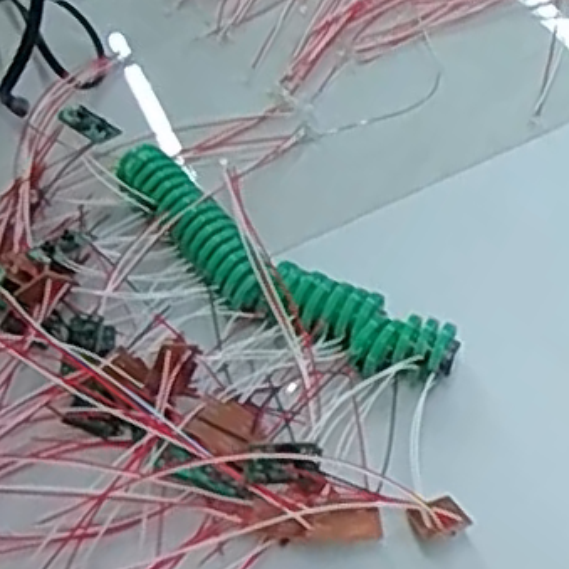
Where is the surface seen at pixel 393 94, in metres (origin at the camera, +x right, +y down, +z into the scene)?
(0.059, -0.103, 0.507)

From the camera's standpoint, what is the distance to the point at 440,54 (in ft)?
1.702

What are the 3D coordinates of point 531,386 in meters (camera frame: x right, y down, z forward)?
(0.105, 0.044, 0.403)

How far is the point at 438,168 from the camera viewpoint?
47.5cm

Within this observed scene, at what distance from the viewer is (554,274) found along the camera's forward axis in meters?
0.432

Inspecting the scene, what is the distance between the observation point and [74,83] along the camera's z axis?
1.733 feet

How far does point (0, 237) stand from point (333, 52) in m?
0.204

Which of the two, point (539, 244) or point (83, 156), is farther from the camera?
point (83, 156)

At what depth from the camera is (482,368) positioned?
40.7cm

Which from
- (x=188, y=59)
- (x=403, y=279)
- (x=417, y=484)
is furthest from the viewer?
(x=188, y=59)

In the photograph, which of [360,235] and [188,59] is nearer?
[360,235]

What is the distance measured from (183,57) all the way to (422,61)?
140mm

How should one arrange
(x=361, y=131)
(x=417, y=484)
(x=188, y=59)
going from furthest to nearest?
(x=188, y=59) → (x=361, y=131) → (x=417, y=484)

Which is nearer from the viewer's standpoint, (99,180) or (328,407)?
(328,407)

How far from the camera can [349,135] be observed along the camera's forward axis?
482mm

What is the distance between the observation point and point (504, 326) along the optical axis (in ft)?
1.377

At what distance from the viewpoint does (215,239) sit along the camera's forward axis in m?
0.449

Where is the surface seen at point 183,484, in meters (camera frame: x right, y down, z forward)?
(-0.038, 0.077, 0.384)

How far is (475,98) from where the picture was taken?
49.8cm

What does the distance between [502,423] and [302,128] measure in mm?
200

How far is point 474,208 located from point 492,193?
1.5cm

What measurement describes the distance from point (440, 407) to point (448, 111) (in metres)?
0.176

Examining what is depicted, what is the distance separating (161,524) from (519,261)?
0.640 feet
